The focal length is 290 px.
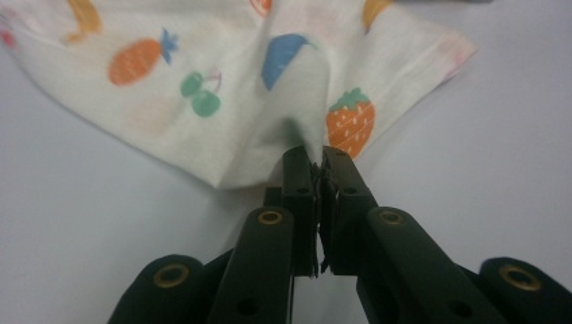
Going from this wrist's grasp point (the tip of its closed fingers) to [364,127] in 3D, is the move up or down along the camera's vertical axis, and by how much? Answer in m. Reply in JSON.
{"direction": "up", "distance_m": 0.022}

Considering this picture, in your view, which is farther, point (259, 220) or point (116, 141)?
point (116, 141)

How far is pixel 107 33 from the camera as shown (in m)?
0.170

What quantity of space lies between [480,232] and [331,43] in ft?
0.370

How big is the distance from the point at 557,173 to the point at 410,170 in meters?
0.064

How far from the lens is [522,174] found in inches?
5.02

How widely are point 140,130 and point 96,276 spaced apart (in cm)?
6.6

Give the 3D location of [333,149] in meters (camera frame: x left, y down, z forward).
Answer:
(-0.017, -0.005, 0.105)

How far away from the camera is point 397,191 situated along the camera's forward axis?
0.126 metres

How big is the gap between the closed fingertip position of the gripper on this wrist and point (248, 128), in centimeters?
4.1

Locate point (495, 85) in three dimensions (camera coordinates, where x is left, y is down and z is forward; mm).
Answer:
(-107, -39, 148)

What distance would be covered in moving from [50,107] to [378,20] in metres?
0.176

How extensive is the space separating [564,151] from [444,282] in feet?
0.423

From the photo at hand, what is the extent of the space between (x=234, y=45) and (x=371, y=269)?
0.137 meters

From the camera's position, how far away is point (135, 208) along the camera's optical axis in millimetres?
125

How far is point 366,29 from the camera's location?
0.504 ft

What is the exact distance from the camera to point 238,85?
0.492 feet

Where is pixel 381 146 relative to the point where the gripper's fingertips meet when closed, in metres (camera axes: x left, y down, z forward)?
(-0.034, -0.015, 0.021)

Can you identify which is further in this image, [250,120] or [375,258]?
[250,120]

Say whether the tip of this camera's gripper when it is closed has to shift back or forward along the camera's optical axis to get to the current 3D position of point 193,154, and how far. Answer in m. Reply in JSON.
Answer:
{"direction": "forward", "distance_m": 0.021}

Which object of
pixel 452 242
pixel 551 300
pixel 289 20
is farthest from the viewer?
pixel 289 20

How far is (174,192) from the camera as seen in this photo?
0.128 meters

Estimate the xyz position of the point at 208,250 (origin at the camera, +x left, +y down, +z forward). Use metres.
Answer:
(0.031, 0.035, 0.117)

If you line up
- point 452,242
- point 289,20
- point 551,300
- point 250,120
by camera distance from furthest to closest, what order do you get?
point 289,20, point 250,120, point 452,242, point 551,300

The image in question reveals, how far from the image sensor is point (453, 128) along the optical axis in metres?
0.138

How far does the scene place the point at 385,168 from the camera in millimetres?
130

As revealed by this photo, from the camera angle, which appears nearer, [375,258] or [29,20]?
[375,258]
